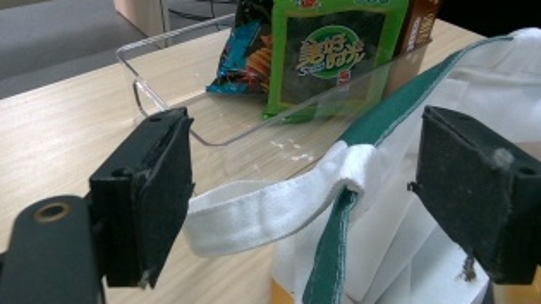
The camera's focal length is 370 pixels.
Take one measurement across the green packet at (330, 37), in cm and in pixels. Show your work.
Real size ≈ 10.4 cm
Edge pixels: (274, 37), (398, 38)
Size in pixels = √((398 − 274)² + (38 − 37)²) = 124 px
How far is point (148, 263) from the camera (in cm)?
7.2
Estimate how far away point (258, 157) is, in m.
0.271
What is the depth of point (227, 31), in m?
0.384
